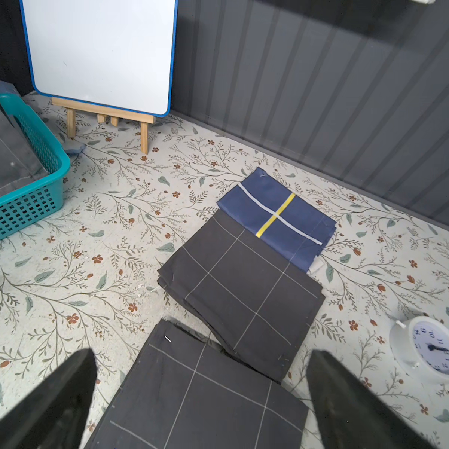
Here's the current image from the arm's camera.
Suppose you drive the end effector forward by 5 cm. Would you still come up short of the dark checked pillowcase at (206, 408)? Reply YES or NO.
YES
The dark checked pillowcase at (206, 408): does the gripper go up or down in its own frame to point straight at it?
down
